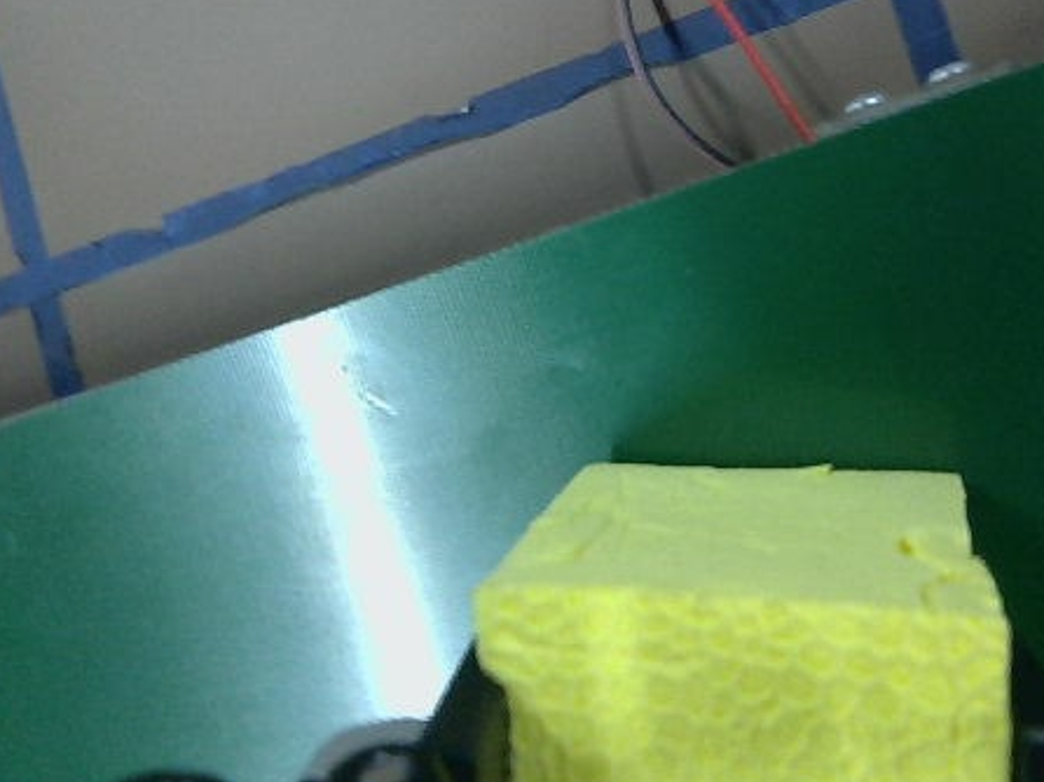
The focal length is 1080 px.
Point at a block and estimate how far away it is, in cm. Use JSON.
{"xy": [708, 638], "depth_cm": 12.7}
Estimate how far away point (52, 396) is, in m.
0.293
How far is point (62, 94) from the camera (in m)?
0.292
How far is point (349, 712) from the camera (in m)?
0.200
